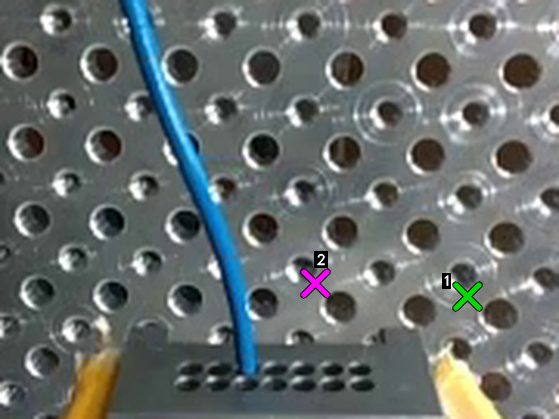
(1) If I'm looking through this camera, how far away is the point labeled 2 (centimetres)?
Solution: 23.9 centimeters.
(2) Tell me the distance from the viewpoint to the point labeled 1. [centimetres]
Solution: 23.6 centimeters.
